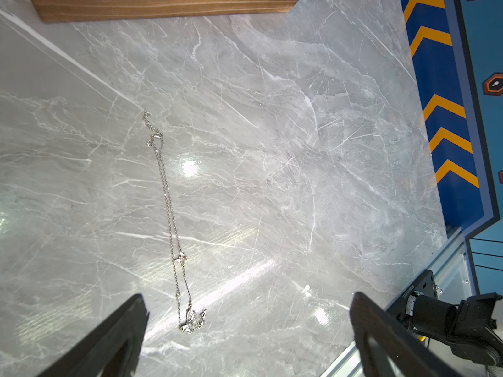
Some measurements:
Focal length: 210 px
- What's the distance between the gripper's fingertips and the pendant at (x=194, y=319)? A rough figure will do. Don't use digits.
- Seventeen centimetres
